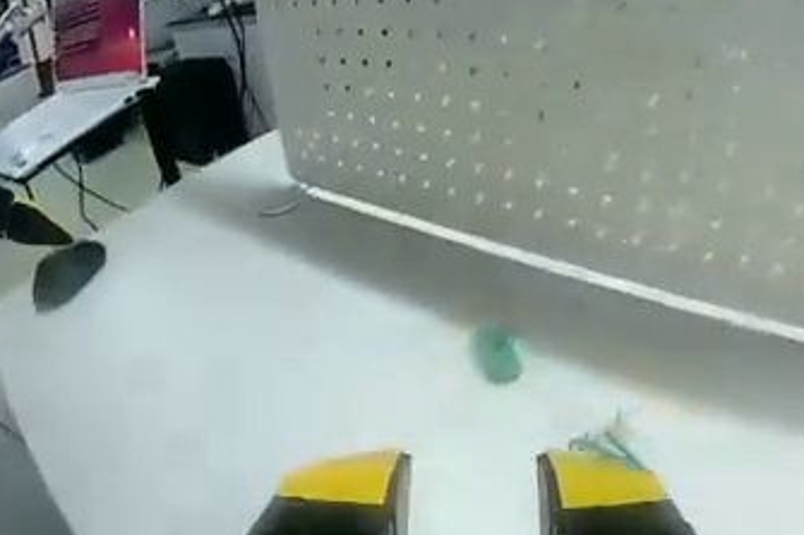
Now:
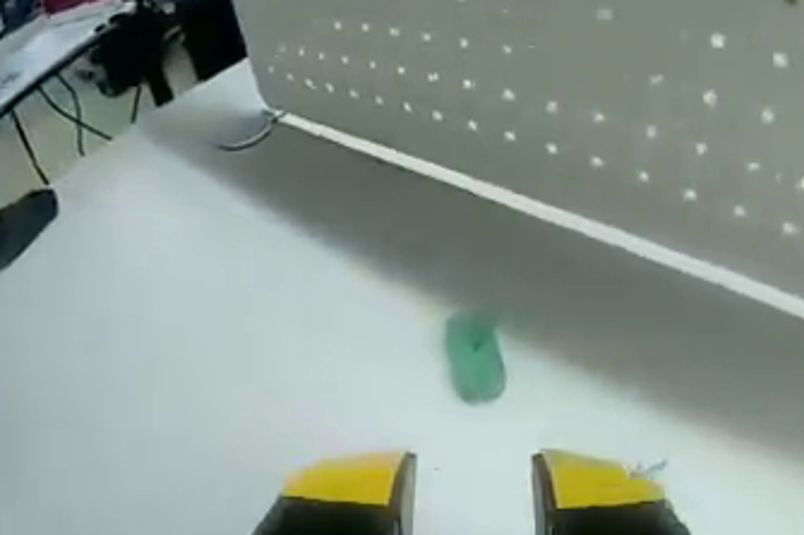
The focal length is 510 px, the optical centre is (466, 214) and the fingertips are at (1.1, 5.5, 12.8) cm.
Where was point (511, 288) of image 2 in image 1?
[519, 311]
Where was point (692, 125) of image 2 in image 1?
[653, 194]
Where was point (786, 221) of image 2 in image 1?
[731, 255]
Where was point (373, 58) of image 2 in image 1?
[399, 147]
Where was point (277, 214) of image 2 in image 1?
[322, 267]
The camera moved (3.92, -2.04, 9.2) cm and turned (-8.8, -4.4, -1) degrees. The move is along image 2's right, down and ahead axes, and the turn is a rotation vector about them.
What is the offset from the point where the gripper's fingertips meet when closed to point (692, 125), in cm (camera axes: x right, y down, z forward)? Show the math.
Same point in image 1: (653, 194)
Lens distortion: too large to triangulate
Depth ≈ 20.6 cm
Right of the camera ≈ 9.9 cm
Down from the camera ≈ -3.9 cm
From the fingertips = (right, down, depth) - fingertips = (9.9, -3.9, 20.6) - (1.1, 5.5, 12.8) = (8.8, -9.4, 7.8) cm
Between the fingers? no
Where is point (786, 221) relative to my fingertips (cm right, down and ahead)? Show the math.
Same point in image 1: (731, 255)
Lens distortion: too large to triangulate
Depth ≈ 20.0 cm
Right of the camera ≈ 14.6 cm
Down from the camera ≈ 0.3 cm
From the fingertips = (right, down, depth) - fingertips = (14.6, 0.3, 20.0) - (1.1, 5.5, 12.8) = (13.5, -5.2, 7.2) cm
Between the fingers? no
